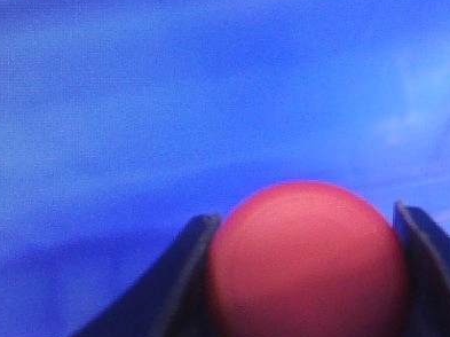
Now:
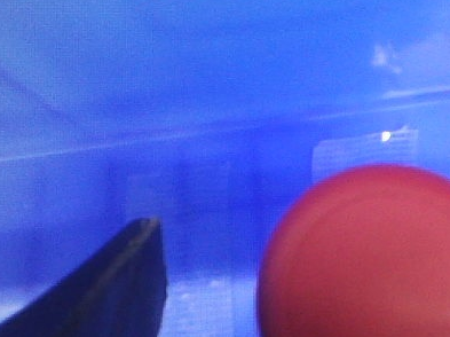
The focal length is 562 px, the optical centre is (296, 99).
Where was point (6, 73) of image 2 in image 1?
out of view
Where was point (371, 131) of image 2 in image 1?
hidden
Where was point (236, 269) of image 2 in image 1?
out of view
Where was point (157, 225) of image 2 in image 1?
on the gripper
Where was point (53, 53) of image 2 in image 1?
out of view
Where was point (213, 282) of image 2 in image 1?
out of view
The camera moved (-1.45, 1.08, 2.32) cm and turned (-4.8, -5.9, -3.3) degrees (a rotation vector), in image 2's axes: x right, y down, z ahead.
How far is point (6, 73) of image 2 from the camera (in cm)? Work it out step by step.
Match in image 1: out of view, so can't triangulate
Estimated depth ~ 12.9 cm
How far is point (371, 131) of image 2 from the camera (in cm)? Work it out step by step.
Match in image 1: hidden, so can't triangulate
Estimated depth ~ 17.0 cm
